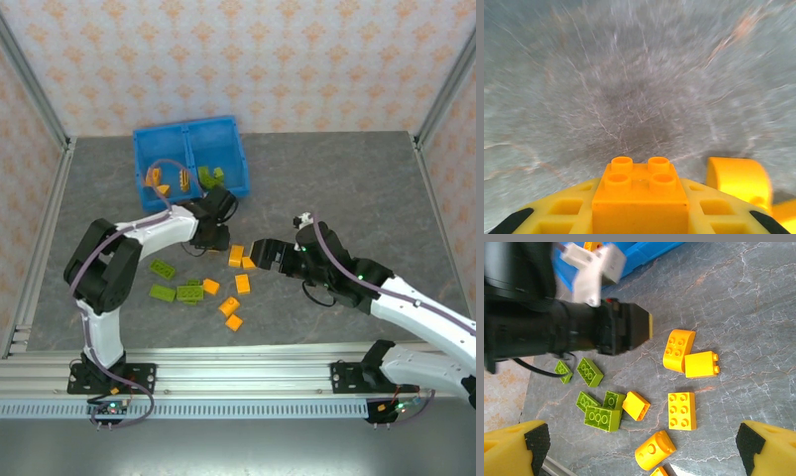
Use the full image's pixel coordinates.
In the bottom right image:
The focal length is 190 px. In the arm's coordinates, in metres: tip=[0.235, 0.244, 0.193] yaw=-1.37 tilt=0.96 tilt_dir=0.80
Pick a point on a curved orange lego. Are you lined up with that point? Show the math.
Curved orange lego: at (679, 349)
Spot straight below the gripper: (736, 419)
Error right in the image ≈ -0.058 m
Error up in the image ≈ 0.096 m
Image right, in the arm's axes = (cos(yaw), sin(yaw)) = (cos(-1.37), sin(-1.37)) = (0.199, -0.980)
Image up, in the arm's axes = (-sin(yaw), cos(yaw)) = (0.980, 0.199)
Move = error right * image right + error up * image up = -0.058 * (0.199, -0.980) + 0.096 * (0.980, 0.199) = (0.083, 0.076) m
New position = tip + move = (0.235, 0.244) + (0.083, 0.076) = (0.318, 0.320) m
Distance to move = sqrt(0.083^2 + 0.076^2) = 0.113 m
Lined up (within 0.02 m)? 0.113 >= 0.02, so no
